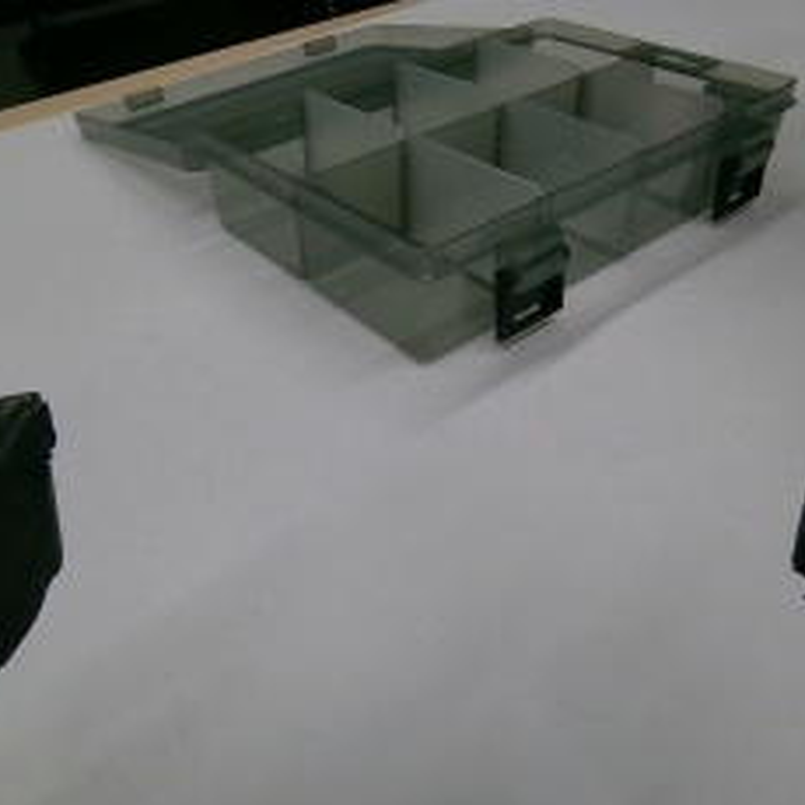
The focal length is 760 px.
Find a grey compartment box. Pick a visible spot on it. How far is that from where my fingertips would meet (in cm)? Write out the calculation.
Where the fingertips would meet: at (439, 470), depth: about 11.4 cm
Grey compartment box: at (449, 166), depth: about 25.2 cm
Ahead = object depth - fingertip depth = 25.2 - 11.4 = 13.8 cm
Right of the fingertips: about 1.5 cm
Down from the fingertips: about -9.2 cm
Straight-line distance = sqrt(ahead^2 + right^2 + down^2) = sqrt(13.8^2 + 1.5^2 + (-9.2)^2) = 16.7 cm
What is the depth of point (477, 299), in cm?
23.6
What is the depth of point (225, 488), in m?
0.202
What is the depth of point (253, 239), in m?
0.293
